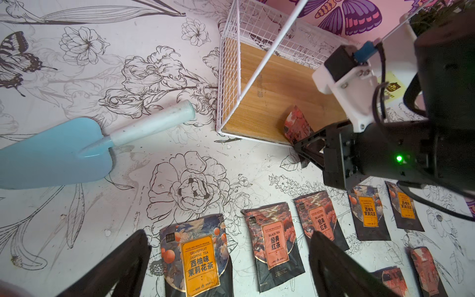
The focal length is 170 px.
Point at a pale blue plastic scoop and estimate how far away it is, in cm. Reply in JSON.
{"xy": [56, 151], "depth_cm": 17.6}
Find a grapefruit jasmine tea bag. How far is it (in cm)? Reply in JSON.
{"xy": [199, 259], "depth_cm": 18.7}
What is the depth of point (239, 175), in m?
0.246
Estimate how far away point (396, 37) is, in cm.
32.2
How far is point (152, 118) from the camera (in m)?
0.203
